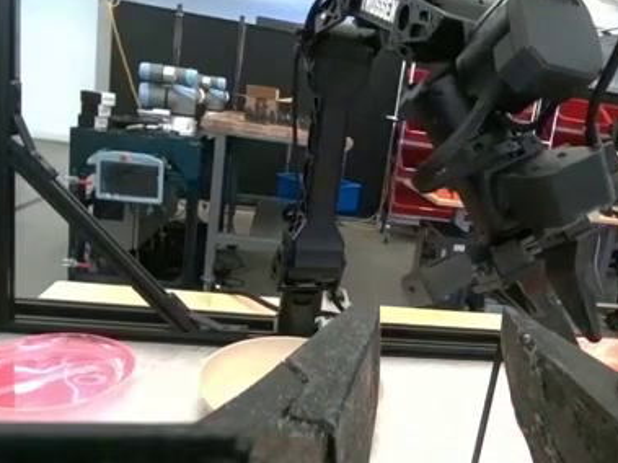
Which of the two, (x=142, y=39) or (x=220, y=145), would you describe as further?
(x=142, y=39)

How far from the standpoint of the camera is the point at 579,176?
27.3cm

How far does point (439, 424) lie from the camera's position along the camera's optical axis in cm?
55.1

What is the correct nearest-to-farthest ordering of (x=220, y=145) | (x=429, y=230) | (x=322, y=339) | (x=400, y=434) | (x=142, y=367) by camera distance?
1. (x=322, y=339)
2. (x=400, y=434)
3. (x=142, y=367)
4. (x=220, y=145)
5. (x=429, y=230)

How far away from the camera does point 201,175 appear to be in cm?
259.2

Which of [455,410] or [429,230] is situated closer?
[455,410]

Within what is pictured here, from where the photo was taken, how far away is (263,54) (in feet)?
11.867

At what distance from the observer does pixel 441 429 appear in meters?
0.545

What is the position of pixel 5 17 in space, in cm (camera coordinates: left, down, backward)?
(30.0, -21.5, -56.9)

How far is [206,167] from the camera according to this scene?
8.725ft

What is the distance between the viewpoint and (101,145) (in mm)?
2444

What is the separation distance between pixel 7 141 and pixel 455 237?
101.01 inches

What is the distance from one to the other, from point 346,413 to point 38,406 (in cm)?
53.4

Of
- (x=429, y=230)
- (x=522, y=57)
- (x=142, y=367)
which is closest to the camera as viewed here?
(x=522, y=57)

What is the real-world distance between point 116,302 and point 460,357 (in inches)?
18.16

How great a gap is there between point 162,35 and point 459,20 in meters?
3.764

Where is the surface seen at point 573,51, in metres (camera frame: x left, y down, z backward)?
(-0.144, -0.098, -0.269)

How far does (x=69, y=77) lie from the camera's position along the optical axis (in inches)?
173.00

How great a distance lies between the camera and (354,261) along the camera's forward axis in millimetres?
3435

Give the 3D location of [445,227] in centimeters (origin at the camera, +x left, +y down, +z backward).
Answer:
(-81.3, -2.4, -304.0)

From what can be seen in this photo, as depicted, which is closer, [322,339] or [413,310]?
[322,339]

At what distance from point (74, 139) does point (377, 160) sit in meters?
2.338

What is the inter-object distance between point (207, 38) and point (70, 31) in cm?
136.9
